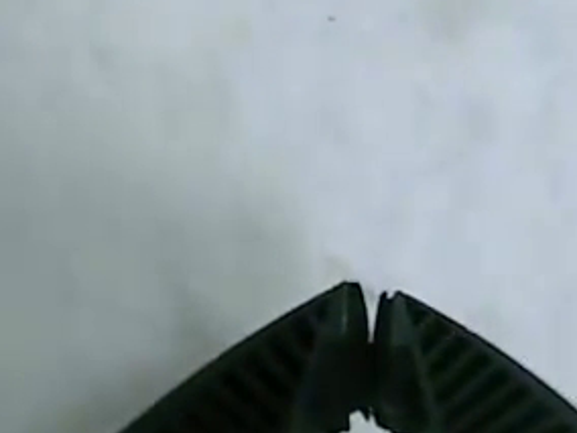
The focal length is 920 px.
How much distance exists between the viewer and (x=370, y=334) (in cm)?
13.7

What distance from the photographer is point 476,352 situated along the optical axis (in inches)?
4.52

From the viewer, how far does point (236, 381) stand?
11.4cm

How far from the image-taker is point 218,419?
0.108 metres

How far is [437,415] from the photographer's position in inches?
4.14

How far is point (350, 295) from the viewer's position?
0.432 feet
